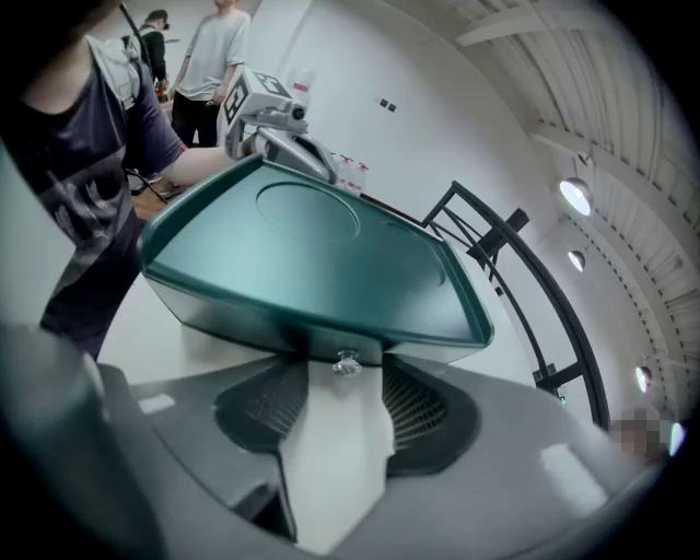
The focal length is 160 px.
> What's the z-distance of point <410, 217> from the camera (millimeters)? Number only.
2455
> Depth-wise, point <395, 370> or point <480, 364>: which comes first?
point <395, 370>
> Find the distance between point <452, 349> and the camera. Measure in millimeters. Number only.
102
